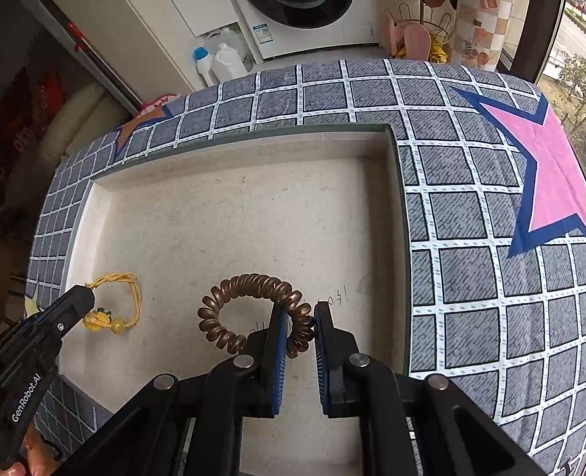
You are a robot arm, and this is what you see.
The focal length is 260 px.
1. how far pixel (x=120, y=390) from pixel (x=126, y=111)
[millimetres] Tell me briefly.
Best guess: 1400 mm.
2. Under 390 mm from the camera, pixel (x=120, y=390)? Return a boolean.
True
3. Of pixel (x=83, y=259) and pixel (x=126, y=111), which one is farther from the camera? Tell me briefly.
Looks like pixel (x=126, y=111).
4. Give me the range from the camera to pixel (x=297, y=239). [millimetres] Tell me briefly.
Approximately 165 mm.
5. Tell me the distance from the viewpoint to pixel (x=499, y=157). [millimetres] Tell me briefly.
148 mm from the camera.
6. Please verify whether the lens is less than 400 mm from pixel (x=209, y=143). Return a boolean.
True
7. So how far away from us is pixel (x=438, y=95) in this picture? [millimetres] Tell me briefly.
Roughly 177 mm from the viewpoint.
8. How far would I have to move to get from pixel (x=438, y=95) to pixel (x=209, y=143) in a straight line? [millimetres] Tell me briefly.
About 196 mm, straight-line.
